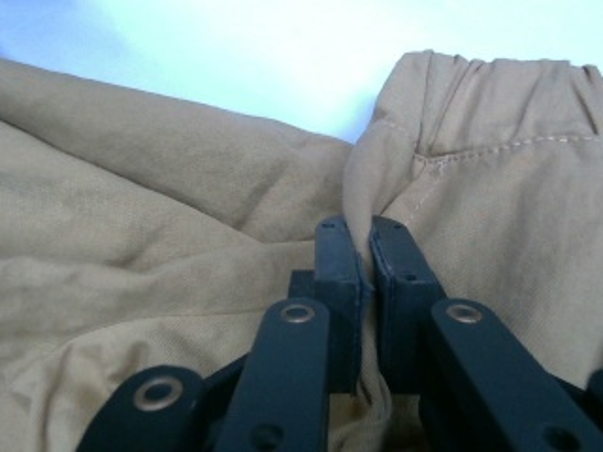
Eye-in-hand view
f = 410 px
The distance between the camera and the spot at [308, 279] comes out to 3.7 in.
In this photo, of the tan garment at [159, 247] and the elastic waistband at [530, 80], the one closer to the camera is the tan garment.
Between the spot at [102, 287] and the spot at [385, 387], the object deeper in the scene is the spot at [102, 287].
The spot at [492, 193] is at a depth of 5.5 in.
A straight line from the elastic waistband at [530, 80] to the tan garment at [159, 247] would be 6.0 in long.
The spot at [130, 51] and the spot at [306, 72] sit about 2.6 in from each other.
